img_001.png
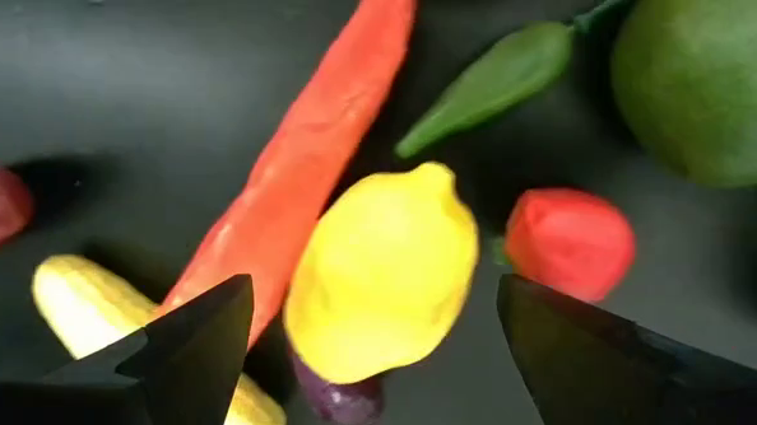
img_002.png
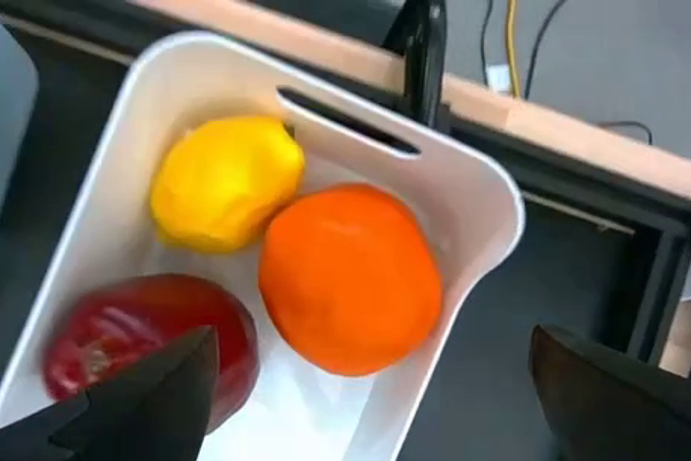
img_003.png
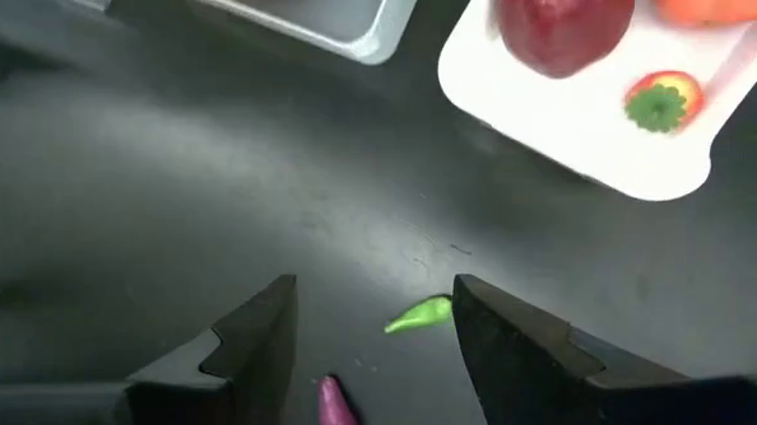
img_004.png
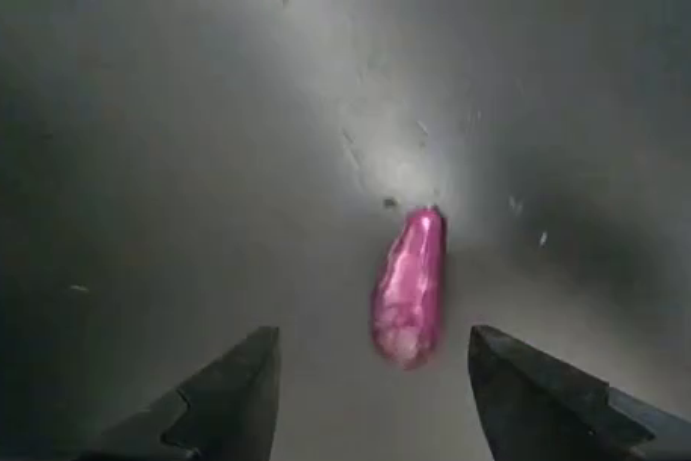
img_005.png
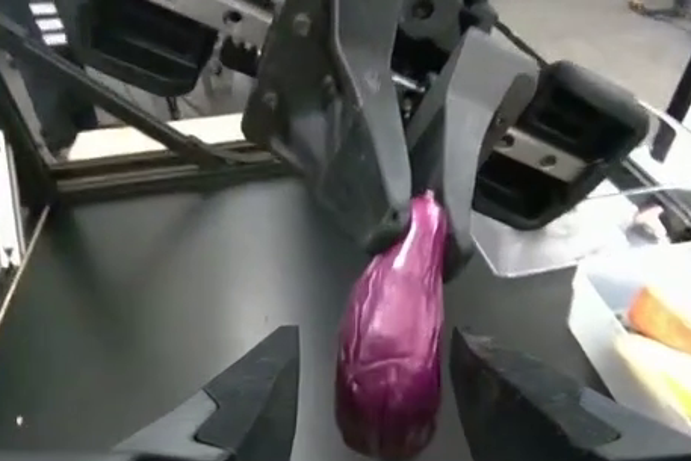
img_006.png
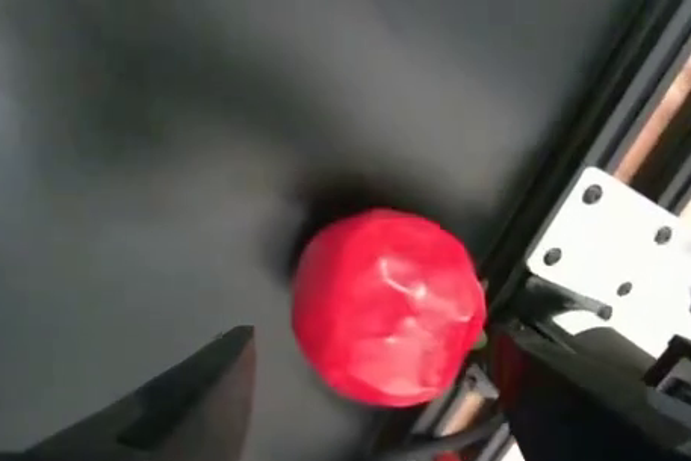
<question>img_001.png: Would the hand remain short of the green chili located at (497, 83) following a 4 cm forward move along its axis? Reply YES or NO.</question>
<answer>NO.</answer>
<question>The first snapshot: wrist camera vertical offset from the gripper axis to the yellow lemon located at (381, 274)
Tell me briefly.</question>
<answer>Target offset 0.6 cm up.</answer>
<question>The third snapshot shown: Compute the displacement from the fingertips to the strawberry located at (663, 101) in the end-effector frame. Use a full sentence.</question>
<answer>The fingertips need to go 16.5 cm right, 4.2 cm up and 14.4 cm forward.</answer>
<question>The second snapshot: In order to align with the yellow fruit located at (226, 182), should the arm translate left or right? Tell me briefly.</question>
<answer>The yellow fruit located at (226, 182)? left.</answer>
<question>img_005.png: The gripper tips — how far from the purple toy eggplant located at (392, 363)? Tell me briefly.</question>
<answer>I'd put it at 1.7 cm.</answer>
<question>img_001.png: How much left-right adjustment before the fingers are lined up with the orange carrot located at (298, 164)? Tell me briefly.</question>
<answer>Something like 2.5 cm left.</answer>
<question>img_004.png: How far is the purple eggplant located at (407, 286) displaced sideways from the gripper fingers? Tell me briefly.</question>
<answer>1.2 cm right, more or less.</answer>
